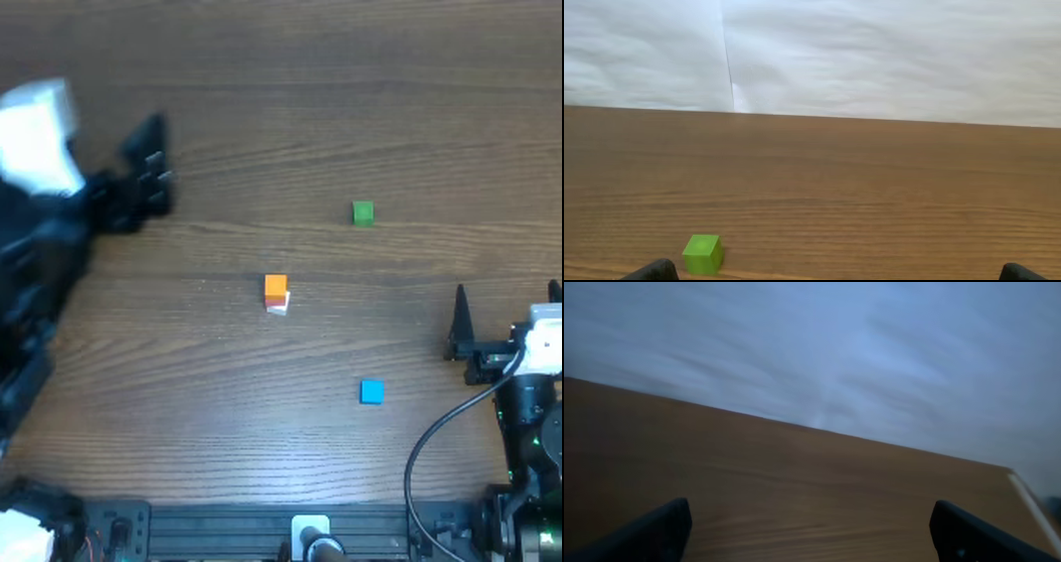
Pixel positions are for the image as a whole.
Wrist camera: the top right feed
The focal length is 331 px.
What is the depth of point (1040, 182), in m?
0.461
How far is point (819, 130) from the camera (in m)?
0.591
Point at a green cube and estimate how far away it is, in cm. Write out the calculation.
Position in the image: (704, 253)
Edges: (683, 255), (723, 255)
Span in the image = 723 - 683 = 40 px
True span ~ 3.6 cm
Distance from the camera = focal length * true span / span in the image = 331 * 3.6 / 40 = 29.8 cm
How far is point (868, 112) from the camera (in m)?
0.638
